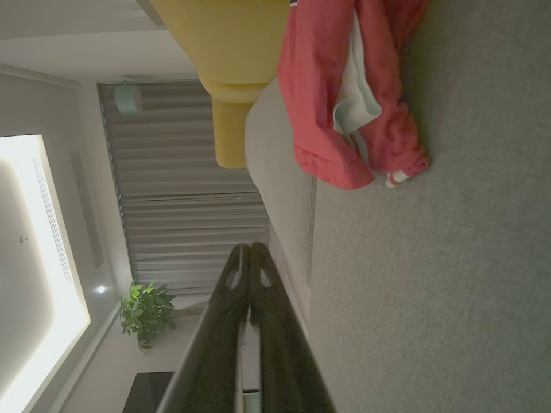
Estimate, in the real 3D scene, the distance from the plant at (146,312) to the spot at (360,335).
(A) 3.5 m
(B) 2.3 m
(A)
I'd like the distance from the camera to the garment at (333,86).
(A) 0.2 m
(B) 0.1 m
(A)
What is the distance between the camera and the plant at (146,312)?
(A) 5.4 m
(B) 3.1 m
(B)
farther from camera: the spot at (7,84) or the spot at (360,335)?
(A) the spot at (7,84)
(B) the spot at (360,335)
(A)
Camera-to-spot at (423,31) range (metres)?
0.2 m
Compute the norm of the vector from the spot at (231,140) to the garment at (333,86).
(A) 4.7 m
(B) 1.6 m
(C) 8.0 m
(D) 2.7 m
(D)
